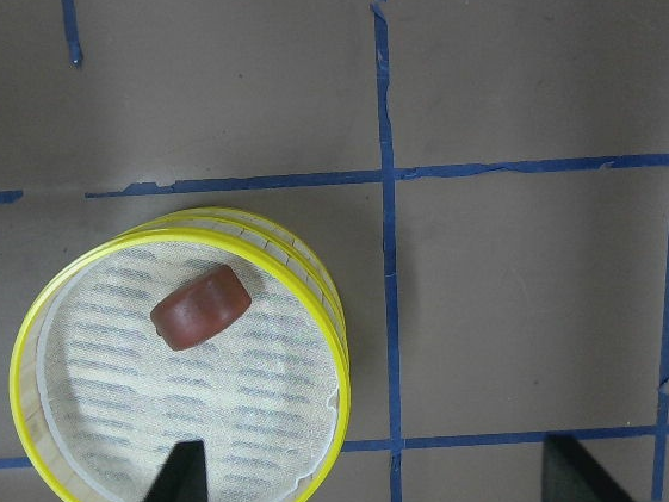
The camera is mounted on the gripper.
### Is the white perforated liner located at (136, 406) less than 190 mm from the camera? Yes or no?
no

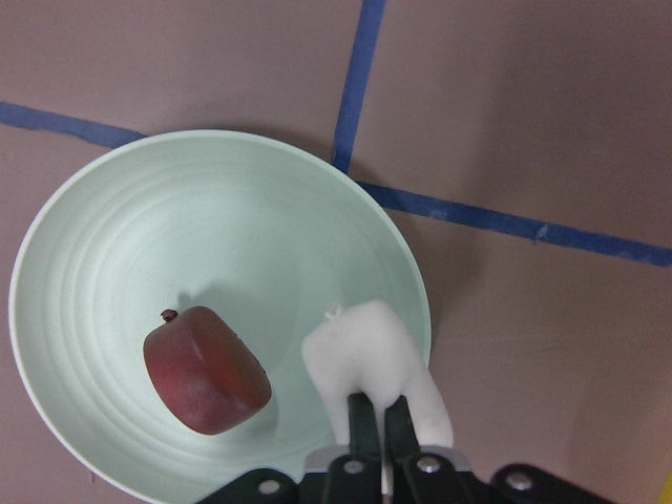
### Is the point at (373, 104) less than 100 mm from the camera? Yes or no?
no

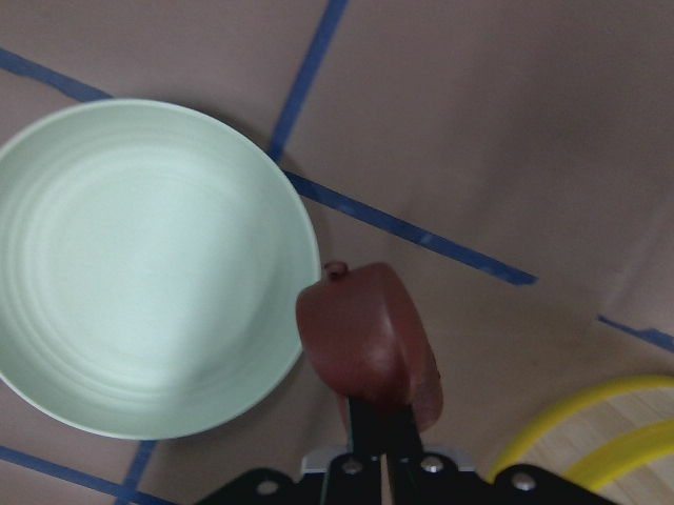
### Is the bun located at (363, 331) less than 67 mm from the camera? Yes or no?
no

